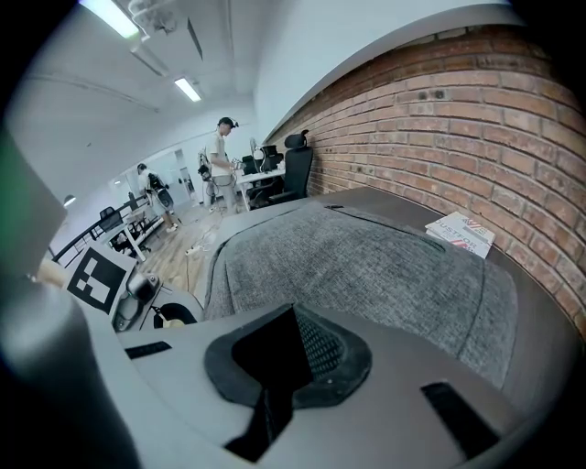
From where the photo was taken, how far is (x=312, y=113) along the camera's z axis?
3.322 ft

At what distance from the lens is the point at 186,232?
2371mm

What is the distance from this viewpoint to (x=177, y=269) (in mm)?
1444

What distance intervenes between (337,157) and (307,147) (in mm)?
361

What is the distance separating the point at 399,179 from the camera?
0.533 metres

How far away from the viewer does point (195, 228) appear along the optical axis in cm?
243.8

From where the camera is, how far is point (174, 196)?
3923 mm

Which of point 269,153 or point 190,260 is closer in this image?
point 190,260

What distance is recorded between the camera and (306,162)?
115.8 centimetres

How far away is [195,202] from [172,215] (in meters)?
0.905

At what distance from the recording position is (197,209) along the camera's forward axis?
3630 mm

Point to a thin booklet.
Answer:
[461, 233]

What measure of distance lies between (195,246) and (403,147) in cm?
249.2

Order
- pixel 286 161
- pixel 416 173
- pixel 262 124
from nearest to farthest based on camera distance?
1. pixel 416 173
2. pixel 286 161
3. pixel 262 124

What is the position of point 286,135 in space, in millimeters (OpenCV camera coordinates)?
(-127, -1513, 1834)

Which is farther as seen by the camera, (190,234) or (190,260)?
(190,234)

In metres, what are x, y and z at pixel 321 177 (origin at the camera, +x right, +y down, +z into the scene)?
(0.261, -0.554, 1.258)

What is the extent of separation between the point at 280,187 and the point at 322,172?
2.839 feet
